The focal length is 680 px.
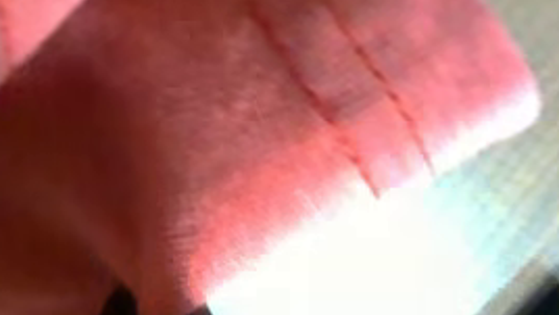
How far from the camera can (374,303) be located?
6.42 inches

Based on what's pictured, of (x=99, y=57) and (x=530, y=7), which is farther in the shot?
(x=530, y=7)

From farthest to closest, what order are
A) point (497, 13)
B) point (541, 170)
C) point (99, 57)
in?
point (541, 170) > point (497, 13) > point (99, 57)

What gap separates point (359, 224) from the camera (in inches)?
5.62

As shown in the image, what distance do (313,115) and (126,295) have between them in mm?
35

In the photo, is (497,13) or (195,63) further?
(497,13)

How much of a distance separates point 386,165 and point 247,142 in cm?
2.1

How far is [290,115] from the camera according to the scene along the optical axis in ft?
0.31

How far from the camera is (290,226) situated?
0.10 meters

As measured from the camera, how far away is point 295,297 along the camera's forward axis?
14.4 cm

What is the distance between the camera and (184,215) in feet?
0.30

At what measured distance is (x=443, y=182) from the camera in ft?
0.50

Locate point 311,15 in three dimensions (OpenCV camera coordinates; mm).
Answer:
(4, -19, 91)

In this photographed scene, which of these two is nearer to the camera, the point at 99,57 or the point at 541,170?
the point at 99,57

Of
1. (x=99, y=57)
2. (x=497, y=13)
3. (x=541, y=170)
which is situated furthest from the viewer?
(x=541, y=170)

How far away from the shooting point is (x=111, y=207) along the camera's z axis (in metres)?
0.09

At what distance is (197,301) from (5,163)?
0.105 feet

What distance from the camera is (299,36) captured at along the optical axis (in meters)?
0.09

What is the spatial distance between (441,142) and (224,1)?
0.125ft

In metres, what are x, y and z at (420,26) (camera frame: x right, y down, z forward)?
(0.019, -0.018, 0.098)

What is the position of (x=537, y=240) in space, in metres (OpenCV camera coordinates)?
(0.064, 0.021, 0.190)

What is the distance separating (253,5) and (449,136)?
0.116 feet

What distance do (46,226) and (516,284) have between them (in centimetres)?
14.3
